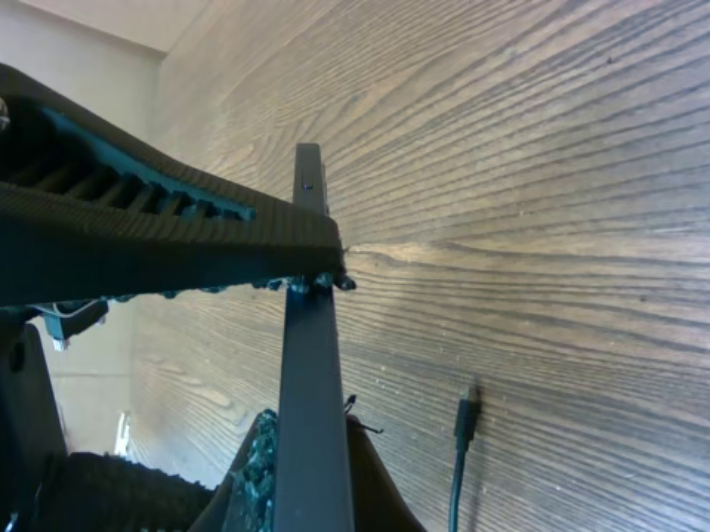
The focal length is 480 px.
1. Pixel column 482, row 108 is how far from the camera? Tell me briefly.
Maybe 28.0 centimetres.
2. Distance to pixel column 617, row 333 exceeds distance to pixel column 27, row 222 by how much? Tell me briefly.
15.4 centimetres farther.
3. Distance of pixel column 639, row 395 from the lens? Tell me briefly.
Approximately 20.4 centimetres.
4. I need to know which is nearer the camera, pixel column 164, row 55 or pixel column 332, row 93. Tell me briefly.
Pixel column 332, row 93 is closer.
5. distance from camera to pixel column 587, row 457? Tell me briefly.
About 21.8 centimetres.
